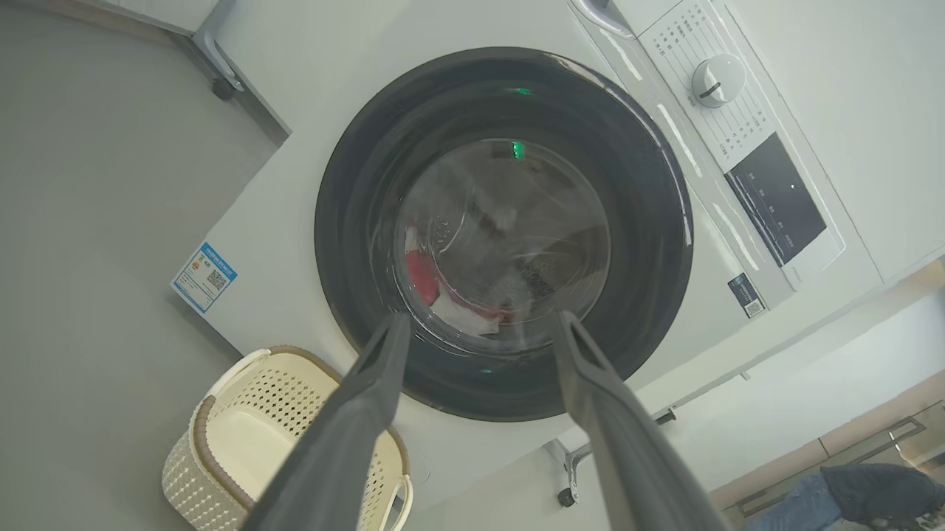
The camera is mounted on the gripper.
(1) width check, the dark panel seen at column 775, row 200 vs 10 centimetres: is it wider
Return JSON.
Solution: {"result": false}
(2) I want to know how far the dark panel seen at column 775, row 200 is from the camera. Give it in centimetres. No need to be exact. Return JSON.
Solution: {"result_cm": 40}
